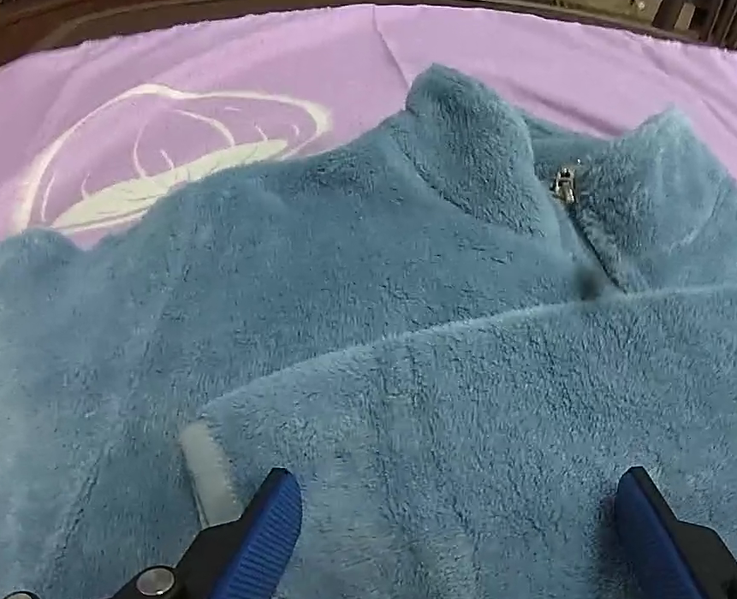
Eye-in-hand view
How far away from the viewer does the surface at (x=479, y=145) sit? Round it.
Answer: 0.18 m
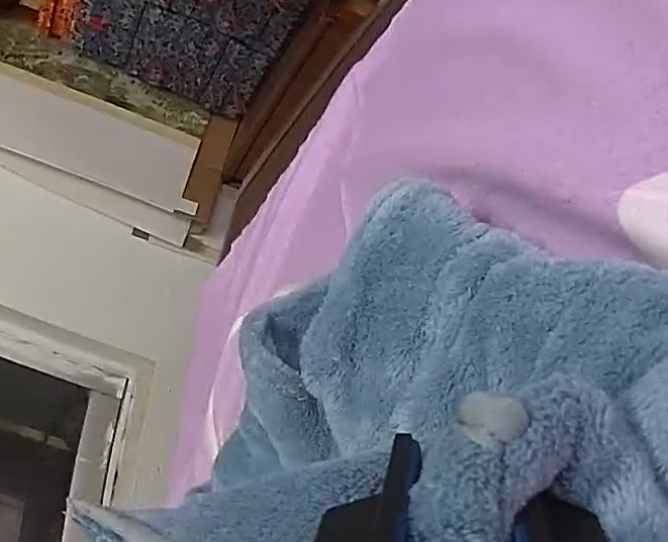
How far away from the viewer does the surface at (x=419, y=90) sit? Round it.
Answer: 0.34 m
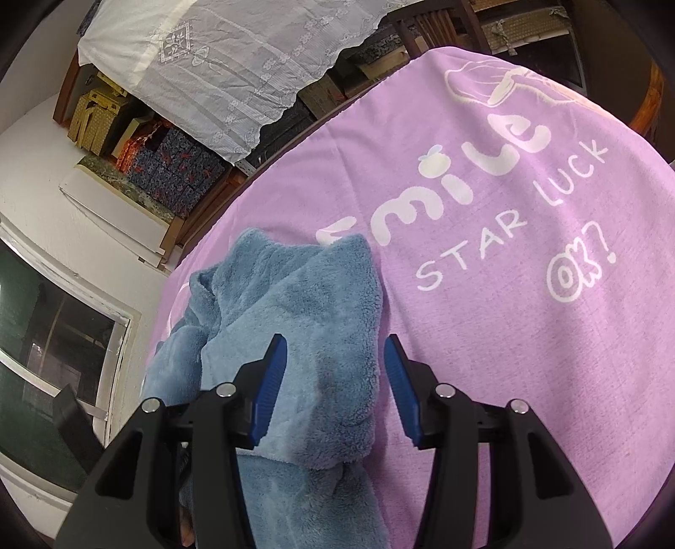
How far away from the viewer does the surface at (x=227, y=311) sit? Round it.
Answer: 0.26 m
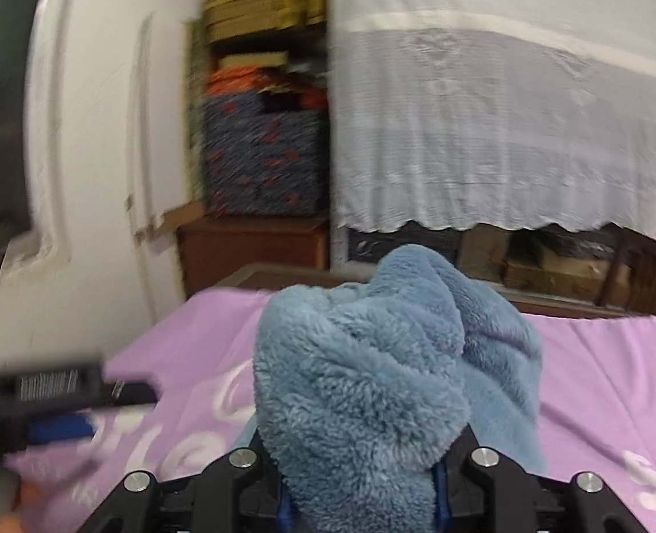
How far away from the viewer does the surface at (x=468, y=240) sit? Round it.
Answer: 1.17 m
